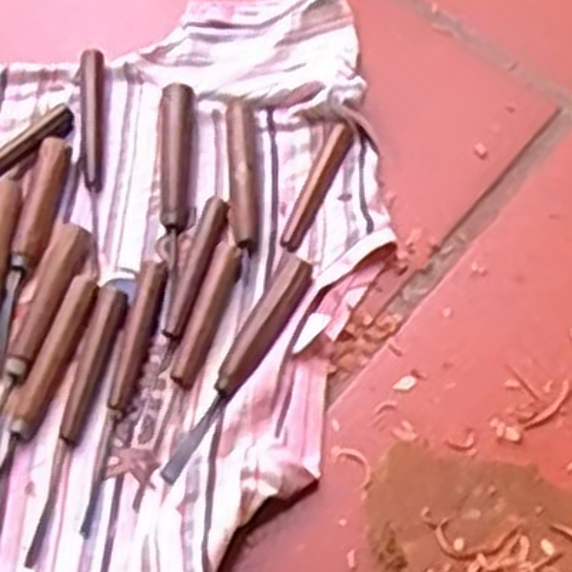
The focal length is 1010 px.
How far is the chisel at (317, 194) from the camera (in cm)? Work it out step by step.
Edge pixels: (348, 123), (284, 249)
Real size ~ 10.1 cm
Apparent size = sqrt((348 - 284)**2 + (249 - 123)**2) = 141 px
Distance = focal length * real size / apparent size = 1010 * 10.1 / 141 = 72.3 cm
